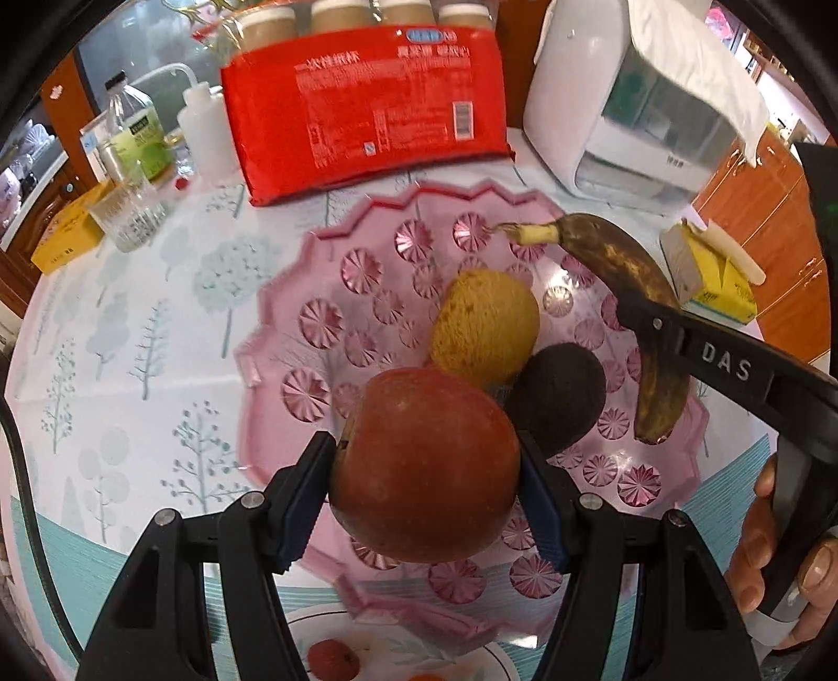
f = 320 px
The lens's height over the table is 0.204 m.
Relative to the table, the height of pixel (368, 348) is 0.022 m.
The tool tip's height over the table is 0.070 m.
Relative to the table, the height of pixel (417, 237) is 0.044 m.
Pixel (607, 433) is 0.020 m above the table.
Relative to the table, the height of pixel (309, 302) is 0.053 m.
